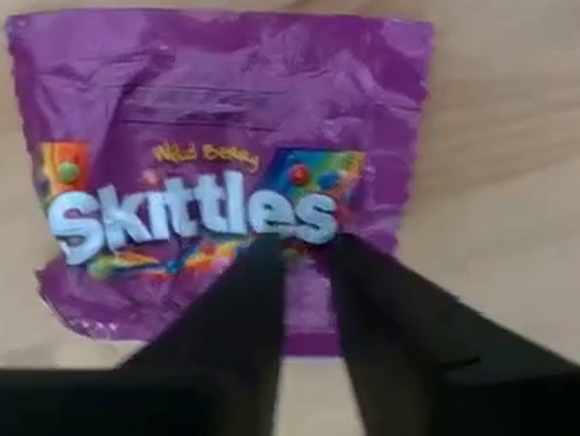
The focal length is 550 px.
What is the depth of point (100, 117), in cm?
9.6
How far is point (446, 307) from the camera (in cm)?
7.3
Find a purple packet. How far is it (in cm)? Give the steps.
Location: (221, 122)
Opposite edges: (34, 175), (407, 187)
Span in pixels = √((407 - 34)² + (187 - 175)²) = 373 px
Physical span ≈ 6.8 cm
Distance = focal length · physical span / span in pixels = 550 · 6.8 / 373 = 10.0 cm
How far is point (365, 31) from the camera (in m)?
0.090
